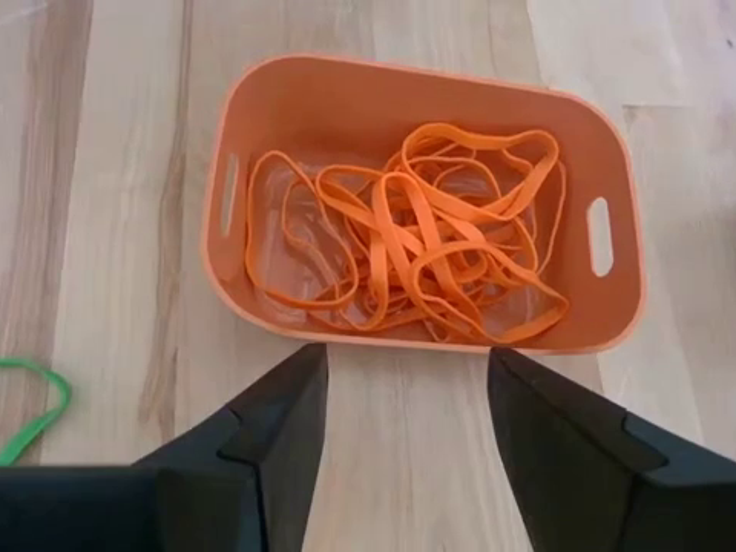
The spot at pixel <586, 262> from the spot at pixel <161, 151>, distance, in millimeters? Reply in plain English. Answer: Close to 193 mm.
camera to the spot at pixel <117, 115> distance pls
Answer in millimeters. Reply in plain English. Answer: Somewhere near 227 mm.
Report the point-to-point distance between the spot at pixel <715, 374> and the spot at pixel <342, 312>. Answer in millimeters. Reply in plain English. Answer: 185 mm
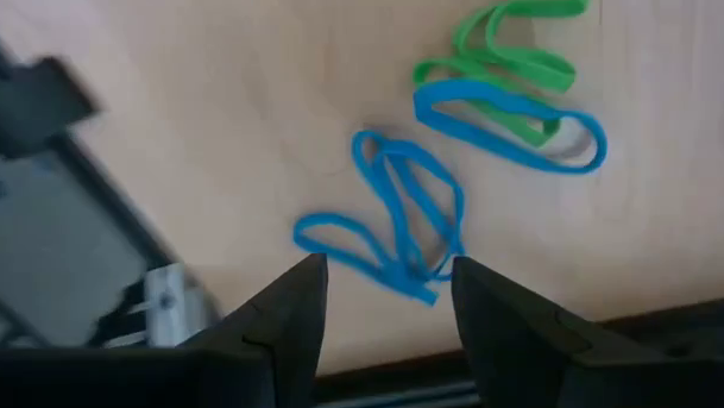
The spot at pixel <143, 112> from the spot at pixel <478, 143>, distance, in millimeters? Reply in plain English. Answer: Close to 133 mm.
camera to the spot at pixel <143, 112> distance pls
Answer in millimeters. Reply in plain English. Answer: Somewhere near 154 mm.
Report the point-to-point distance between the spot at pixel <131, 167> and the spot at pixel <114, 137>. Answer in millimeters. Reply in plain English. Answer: 14 mm
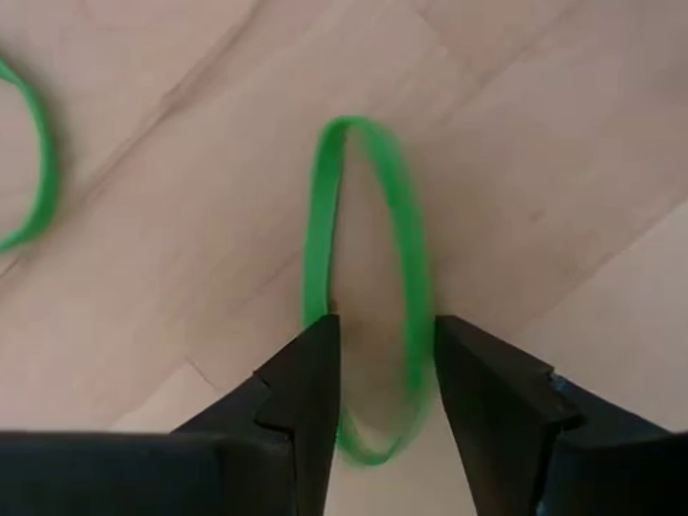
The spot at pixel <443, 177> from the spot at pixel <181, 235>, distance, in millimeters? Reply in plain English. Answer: Close to 57 mm.
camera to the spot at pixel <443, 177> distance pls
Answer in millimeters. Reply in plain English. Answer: Somewhere near 94 mm.
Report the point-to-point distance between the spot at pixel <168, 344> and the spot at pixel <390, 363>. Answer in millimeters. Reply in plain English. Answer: 50 mm
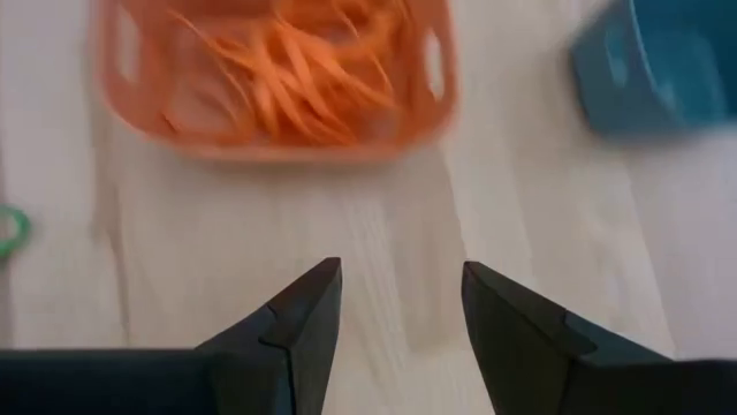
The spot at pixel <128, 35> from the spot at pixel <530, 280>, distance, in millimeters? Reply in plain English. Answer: Close to 255 mm.
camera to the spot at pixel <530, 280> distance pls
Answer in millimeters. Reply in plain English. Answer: Somewhere near 238 mm.
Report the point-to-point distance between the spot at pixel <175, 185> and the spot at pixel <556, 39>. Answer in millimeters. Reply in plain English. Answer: 280 mm
